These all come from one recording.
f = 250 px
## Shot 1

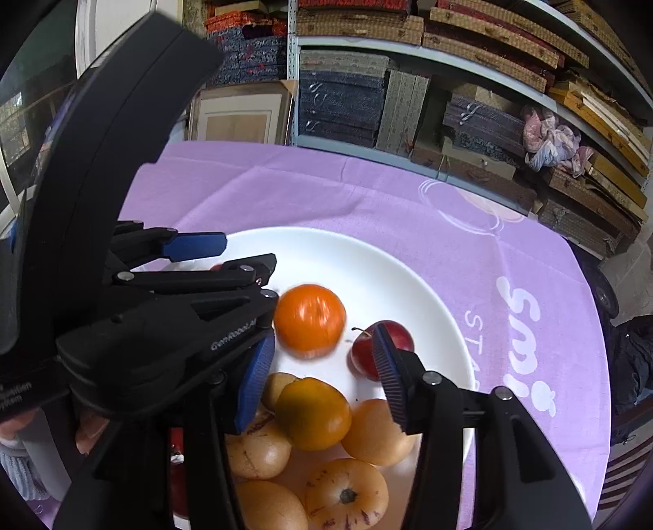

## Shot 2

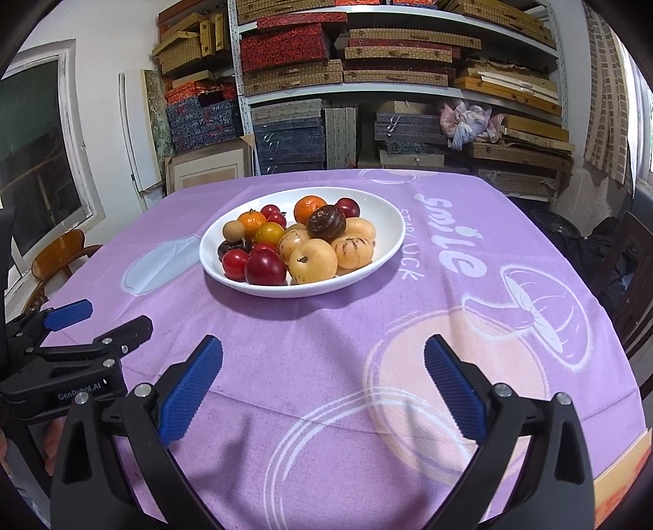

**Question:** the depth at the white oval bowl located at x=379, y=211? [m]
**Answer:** From the lens, the white oval bowl located at x=379, y=211 is about 0.334 m away.

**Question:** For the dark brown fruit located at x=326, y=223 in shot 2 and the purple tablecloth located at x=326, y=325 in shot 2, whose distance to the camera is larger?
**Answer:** Of the dark brown fruit located at x=326, y=223 in shot 2 and the purple tablecloth located at x=326, y=325 in shot 2, the one with the larger depth is the dark brown fruit.

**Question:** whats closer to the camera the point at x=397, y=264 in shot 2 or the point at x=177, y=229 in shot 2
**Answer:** In the comparison between the point at x=397, y=264 in shot 2 and the point at x=177, y=229 in shot 2, the closer to the camera is the point at x=397, y=264 in shot 2.

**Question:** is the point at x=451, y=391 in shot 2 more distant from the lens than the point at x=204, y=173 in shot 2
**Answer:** No.

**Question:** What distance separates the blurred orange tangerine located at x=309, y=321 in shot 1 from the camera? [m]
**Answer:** The camera is separated from the blurred orange tangerine located at x=309, y=321 in shot 1 by 0.153 m.

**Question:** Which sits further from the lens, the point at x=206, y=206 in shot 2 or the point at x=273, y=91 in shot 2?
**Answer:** In terms of distance to the camera, between the point at x=273, y=91 in shot 2 and the point at x=206, y=206 in shot 2 the larger belongs to the point at x=273, y=91 in shot 2.

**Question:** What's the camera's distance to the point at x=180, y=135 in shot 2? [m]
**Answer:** The range from the camera to the point at x=180, y=135 in shot 2 is 1.292 m.

